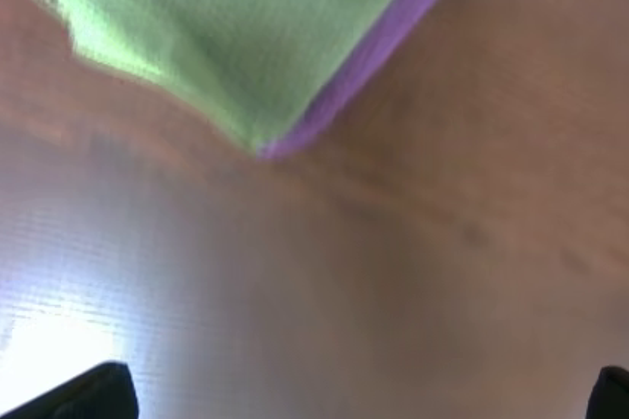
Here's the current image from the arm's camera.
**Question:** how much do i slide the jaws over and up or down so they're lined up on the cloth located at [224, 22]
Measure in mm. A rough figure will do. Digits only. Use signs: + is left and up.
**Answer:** (54, 54)

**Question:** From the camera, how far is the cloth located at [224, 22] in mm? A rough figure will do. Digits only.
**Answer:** 201

